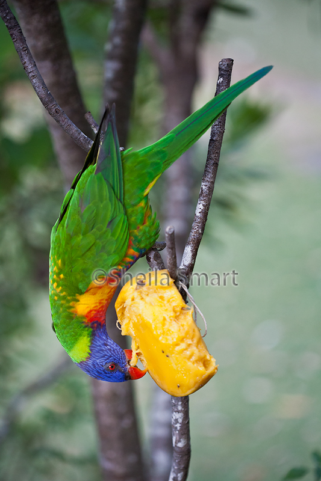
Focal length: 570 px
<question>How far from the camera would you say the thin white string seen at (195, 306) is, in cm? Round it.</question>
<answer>38 centimetres</answer>
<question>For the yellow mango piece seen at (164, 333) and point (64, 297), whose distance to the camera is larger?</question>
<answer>point (64, 297)</answer>
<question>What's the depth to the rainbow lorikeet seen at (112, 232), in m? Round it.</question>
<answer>0.43 metres</answer>
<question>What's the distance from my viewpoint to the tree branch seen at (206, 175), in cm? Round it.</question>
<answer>39 centimetres</answer>
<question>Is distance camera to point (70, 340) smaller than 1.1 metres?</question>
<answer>yes</answer>
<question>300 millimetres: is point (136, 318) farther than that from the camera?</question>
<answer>yes</answer>
